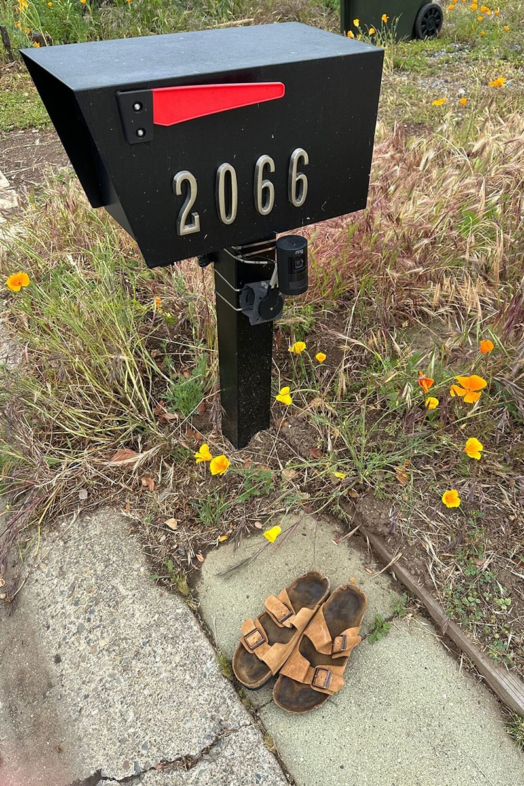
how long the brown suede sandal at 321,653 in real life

9.8 inches

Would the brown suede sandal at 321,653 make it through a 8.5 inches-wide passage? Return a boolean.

True

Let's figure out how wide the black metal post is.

4.0 inches

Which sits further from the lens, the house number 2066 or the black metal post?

The black metal post

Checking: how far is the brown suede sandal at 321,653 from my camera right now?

46.5 inches

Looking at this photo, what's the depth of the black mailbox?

36.8 inches

